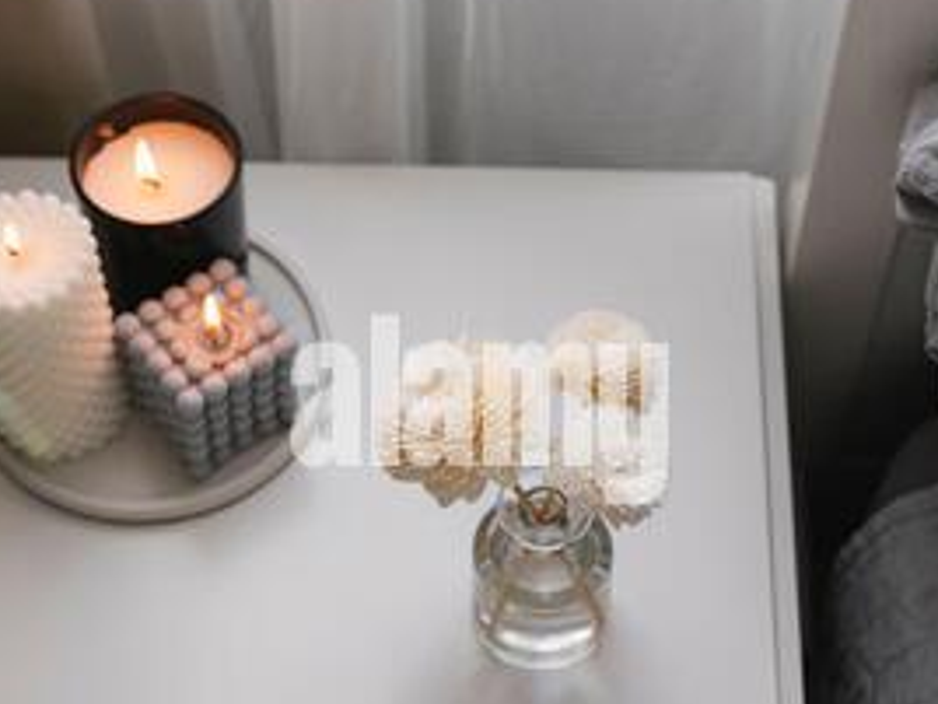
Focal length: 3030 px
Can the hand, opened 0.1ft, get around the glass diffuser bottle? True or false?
false
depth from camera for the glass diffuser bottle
4.5ft
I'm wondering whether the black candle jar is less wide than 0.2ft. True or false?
false
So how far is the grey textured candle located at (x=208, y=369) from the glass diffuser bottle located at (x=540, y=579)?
0.6ft
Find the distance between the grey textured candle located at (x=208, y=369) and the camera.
4.6ft
